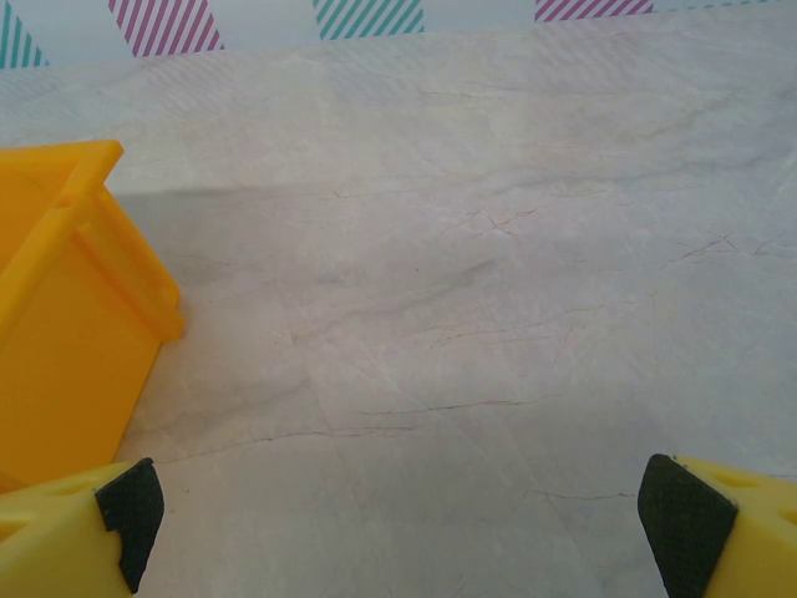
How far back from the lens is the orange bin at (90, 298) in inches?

6.4 in

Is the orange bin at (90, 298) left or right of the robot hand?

left

